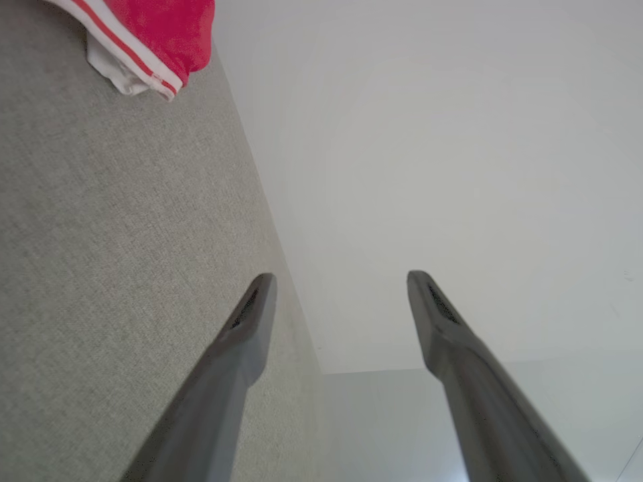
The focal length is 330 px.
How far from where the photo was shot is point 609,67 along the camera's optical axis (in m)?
0.409

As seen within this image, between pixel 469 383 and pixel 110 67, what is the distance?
23.5 centimetres

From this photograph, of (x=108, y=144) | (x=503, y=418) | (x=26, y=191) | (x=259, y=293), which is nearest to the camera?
(x=503, y=418)

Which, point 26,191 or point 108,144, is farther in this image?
point 108,144

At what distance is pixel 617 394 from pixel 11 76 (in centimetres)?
124.3

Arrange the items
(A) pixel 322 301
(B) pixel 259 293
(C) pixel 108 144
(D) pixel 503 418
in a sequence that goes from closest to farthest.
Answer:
(D) pixel 503 418 < (B) pixel 259 293 < (C) pixel 108 144 < (A) pixel 322 301

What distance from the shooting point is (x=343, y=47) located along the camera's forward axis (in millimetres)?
455

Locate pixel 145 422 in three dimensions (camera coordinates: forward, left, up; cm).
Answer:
(19.2, 9.9, -10.2)

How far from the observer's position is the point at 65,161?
0.537ft

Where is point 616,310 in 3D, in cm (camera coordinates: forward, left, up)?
(65.7, -63.0, -15.1)

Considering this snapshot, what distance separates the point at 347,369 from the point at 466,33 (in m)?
0.773

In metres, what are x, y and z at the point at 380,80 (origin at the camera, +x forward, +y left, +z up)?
(0.474, -0.087, 0.236)

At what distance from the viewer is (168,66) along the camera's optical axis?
196mm

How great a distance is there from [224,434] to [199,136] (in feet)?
0.854

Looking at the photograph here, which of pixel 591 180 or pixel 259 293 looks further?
pixel 591 180

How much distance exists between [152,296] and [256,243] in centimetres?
16.3

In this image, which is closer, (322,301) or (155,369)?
(155,369)

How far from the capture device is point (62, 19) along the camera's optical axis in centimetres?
16.8

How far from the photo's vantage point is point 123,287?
18.6 cm

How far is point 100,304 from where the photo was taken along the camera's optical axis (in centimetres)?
17.3

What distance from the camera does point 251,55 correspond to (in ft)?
1.547

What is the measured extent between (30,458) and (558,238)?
27.99 inches

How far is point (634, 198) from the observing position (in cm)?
51.2
